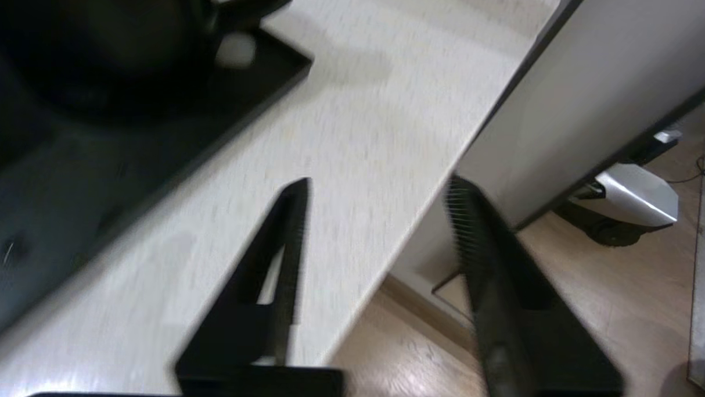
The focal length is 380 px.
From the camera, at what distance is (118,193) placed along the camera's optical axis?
0.216 meters

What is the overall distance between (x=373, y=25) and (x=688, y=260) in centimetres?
182.6

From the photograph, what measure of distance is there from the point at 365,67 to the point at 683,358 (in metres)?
1.675

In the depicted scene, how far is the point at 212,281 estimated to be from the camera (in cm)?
21.8

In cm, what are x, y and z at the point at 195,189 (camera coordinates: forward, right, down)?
(24.3, -10.2, -0.6)

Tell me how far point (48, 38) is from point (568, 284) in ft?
5.043

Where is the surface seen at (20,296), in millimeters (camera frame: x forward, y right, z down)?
(184, -166, 49)

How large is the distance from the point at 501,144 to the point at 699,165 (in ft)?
6.163

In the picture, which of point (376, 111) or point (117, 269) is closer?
point (117, 269)

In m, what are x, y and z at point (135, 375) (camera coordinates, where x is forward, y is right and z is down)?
(0.187, -0.110, 0.090)

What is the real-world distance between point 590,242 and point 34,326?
1.663 metres

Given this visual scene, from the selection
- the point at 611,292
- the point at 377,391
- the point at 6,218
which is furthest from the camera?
the point at 611,292

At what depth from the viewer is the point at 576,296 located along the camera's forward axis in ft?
4.394

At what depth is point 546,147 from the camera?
1.696 feet

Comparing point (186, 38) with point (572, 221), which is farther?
point (572, 221)

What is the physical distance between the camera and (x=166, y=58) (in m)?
0.238

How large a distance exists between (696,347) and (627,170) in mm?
722

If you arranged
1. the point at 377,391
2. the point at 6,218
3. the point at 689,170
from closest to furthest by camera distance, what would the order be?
the point at 6,218, the point at 377,391, the point at 689,170

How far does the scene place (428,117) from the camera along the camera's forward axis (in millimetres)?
328

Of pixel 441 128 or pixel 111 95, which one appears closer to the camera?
pixel 111 95

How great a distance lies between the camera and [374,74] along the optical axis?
33.8cm

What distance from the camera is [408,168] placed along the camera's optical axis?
29.7cm

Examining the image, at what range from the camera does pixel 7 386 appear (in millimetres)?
174
